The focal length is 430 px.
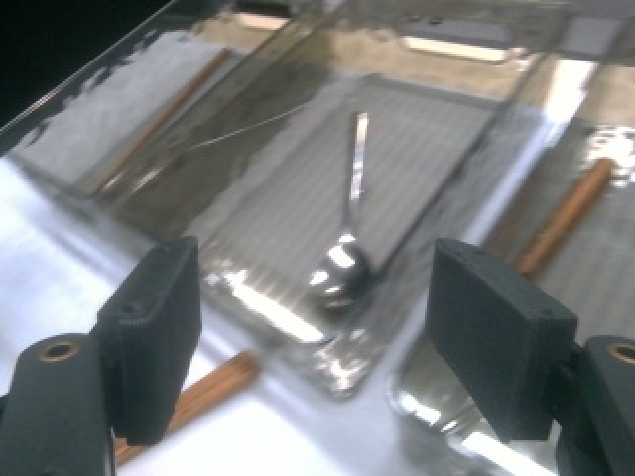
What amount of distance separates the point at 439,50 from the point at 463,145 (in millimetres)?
83

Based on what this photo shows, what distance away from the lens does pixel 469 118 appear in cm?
33.8

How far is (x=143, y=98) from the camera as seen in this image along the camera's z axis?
412mm

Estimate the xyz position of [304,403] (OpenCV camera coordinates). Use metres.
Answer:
(-0.007, 0.088, 0.229)

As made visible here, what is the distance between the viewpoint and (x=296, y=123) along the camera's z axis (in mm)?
360

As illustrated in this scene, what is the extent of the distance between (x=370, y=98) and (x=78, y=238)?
0.272 metres

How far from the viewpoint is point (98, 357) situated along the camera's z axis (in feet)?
0.196

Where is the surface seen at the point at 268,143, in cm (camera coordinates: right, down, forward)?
(-4.0, -7.7, 34.9)

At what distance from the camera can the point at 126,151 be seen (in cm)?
39.5

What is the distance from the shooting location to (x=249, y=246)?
0.978ft

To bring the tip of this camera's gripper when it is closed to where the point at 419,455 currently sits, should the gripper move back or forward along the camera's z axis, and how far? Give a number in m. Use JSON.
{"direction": "forward", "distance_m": 0.089}

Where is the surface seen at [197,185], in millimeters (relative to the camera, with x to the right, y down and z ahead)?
(-87, -38, 306)

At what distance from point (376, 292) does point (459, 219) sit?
9.3 cm

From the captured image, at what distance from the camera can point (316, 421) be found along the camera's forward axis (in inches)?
8.78

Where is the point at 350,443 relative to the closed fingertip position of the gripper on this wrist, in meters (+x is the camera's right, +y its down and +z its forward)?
(0.018, 0.095, 0.102)

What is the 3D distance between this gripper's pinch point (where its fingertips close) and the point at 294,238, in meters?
0.183

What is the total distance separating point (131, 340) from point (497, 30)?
12.98 inches

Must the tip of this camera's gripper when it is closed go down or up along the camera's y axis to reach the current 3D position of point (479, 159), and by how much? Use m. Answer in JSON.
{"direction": "up", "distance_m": 0.047}

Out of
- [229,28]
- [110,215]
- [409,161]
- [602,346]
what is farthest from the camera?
[229,28]

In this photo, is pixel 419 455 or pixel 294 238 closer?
pixel 419 455

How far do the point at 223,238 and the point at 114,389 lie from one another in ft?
0.806

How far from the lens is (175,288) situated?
0.250 feet

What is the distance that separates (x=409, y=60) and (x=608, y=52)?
0.490 feet

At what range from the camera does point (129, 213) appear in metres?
0.267

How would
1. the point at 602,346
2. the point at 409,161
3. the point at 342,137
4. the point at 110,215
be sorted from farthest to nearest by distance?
the point at 342,137 → the point at 409,161 → the point at 110,215 → the point at 602,346

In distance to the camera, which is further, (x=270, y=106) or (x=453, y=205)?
(x=270, y=106)

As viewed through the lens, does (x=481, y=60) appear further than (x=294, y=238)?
Yes
